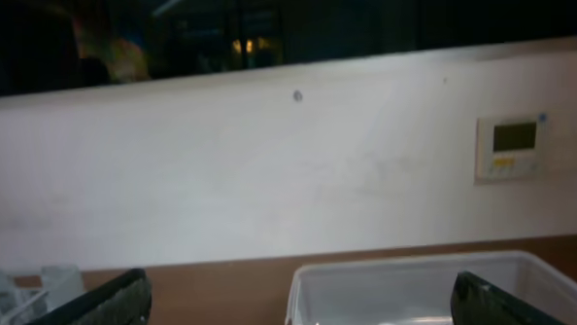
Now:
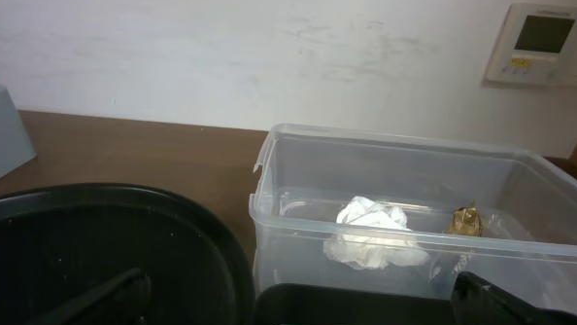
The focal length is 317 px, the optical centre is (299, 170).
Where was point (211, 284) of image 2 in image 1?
out of view
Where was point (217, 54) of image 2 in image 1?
[241, 200]
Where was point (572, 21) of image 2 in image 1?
[534, 123]
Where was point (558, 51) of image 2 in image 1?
[532, 147]
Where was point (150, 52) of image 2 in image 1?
[186, 207]
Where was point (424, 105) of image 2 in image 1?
[428, 210]
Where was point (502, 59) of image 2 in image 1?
[486, 162]
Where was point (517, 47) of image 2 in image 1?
[495, 150]
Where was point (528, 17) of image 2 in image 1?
[496, 127]
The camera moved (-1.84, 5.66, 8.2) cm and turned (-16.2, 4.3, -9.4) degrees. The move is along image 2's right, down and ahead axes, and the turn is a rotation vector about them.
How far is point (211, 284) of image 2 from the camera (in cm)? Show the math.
Match in image 1: out of view, so can't triangulate
Depth by eye: about 29.2 cm
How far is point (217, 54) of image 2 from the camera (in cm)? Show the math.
Match in image 1: (241, 200)
Lens distortion: small
With the camera's turn undone = (241, 200) rotated by (16.2, -4.3, 9.4) degrees = (218, 97)
Shift in y = 97 - 54 = 43 px
Pixels from centre = 97 - 170 = -73 px
Depth = (focal length * move down - pixels from centre * move ahead) / shift = (317 * 5.66 - (-73) * 8.2) / 43 = (1794.22 - (-598.6)) / 43 = 2392.82 / 43 = 55.6 cm
